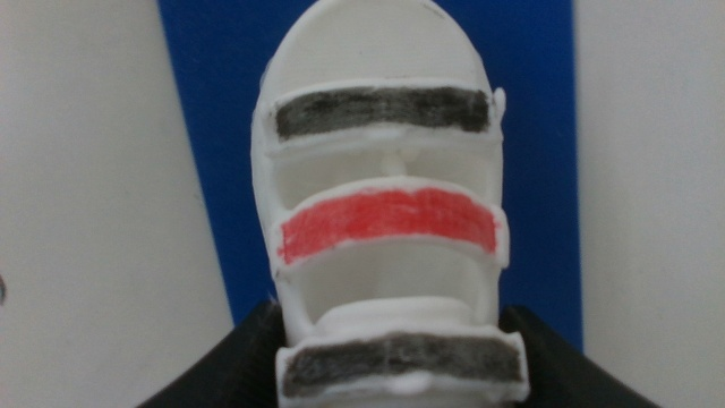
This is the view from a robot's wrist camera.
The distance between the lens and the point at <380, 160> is 10.4 cm.
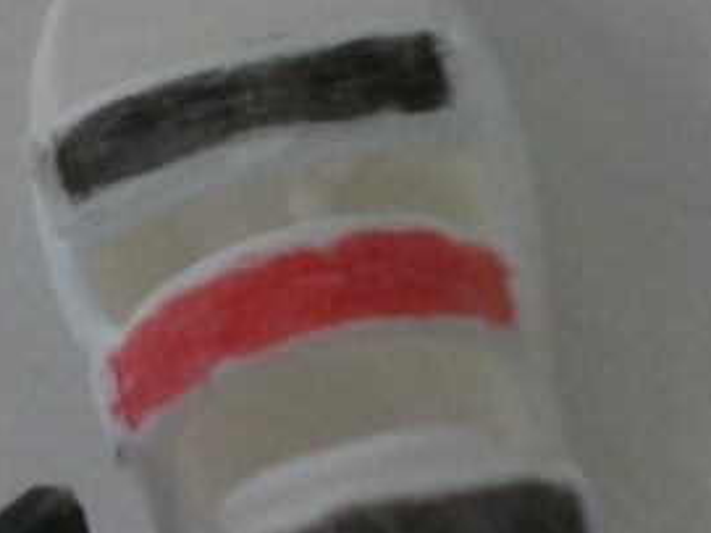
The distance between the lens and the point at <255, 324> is 12.5 cm.
